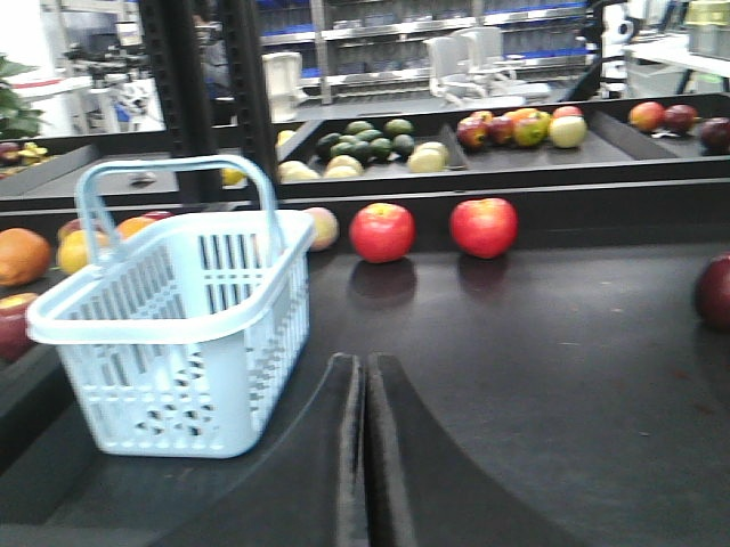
**To get my fingers lined up with the basket at x=178, y=331, which way and how far do I move sideways (cm)?**
left: 13.3 cm

**i need the depth for the basket at x=178, y=331
Use cm.**
42.0 cm

